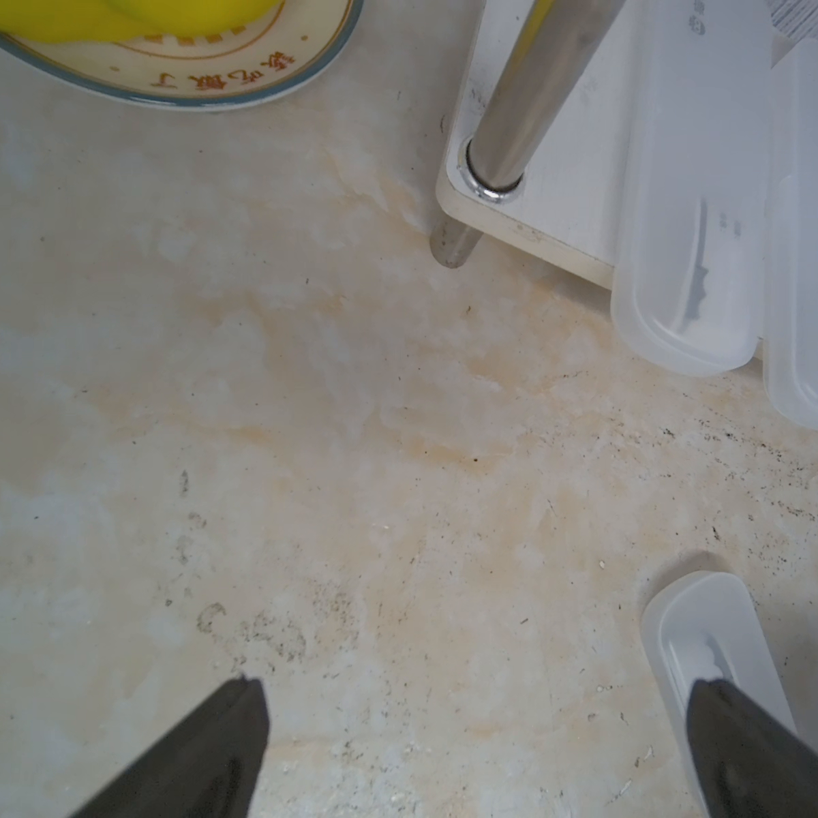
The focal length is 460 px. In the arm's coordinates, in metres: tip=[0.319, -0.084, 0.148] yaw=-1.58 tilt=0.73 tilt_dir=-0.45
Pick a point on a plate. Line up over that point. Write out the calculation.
Plate: pixel (240, 66)
Where the gripper would land: (362, 597)
Error right in the picture ≈ -0.070 m
Error up in the picture ≈ 0.235 m
Picture right, in the arm's axes = (cos(yaw), sin(yaw)) = (cos(-1.58), sin(-1.58)) = (-0.009, -1.000)
Picture up, in the arm's axes = (-sin(yaw), cos(yaw)) = (1.000, -0.009)
Move = error right * picture right + error up * picture up = -0.070 * (-0.009, -1.000) + 0.235 * (1.000, -0.009) = (0.236, 0.068) m
Goal = tip + move = (0.319, -0.084) + (0.236, 0.068) = (0.555, -0.016) m
Distance to move = sqrt(0.236^2 + 0.068^2) = 0.246 m
Lined up before the move (within 0.02 m)? 0.246 >= 0.02, so no
